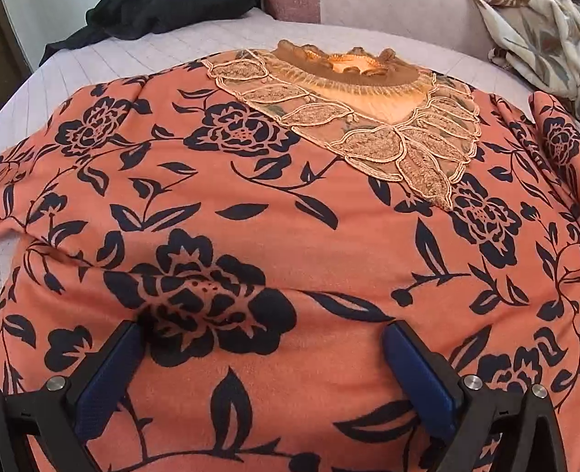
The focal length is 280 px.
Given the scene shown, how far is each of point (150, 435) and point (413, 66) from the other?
0.362 m

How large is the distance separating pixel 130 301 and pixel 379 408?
0.331 ft

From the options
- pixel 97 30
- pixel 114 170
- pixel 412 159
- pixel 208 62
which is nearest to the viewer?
pixel 114 170

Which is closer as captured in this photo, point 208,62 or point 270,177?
point 270,177

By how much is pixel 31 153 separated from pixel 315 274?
0.251 meters

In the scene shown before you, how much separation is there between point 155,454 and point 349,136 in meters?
0.196

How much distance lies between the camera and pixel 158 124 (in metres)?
0.173

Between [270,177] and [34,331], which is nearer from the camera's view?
[34,331]

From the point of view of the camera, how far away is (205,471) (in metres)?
0.068

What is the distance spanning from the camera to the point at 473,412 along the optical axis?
0.052 metres

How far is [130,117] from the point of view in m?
0.174

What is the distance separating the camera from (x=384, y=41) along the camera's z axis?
12.96 inches

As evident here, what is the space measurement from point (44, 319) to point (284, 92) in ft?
0.702

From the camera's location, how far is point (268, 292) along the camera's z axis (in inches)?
4.03

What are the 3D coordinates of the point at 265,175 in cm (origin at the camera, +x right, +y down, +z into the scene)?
(-1.3, -3.2, 14.7)

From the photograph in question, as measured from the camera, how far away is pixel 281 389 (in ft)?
0.285

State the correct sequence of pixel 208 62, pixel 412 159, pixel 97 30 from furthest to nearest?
pixel 97 30, pixel 208 62, pixel 412 159

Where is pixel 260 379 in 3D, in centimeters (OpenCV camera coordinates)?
(-0.9, 4.9, 8.8)

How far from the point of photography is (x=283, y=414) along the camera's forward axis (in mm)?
82

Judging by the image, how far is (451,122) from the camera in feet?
0.649

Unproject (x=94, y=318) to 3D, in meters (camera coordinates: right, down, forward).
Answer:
(-0.080, 0.034, 0.093)

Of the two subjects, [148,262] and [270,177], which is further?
[270,177]

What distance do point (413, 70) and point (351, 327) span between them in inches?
10.80
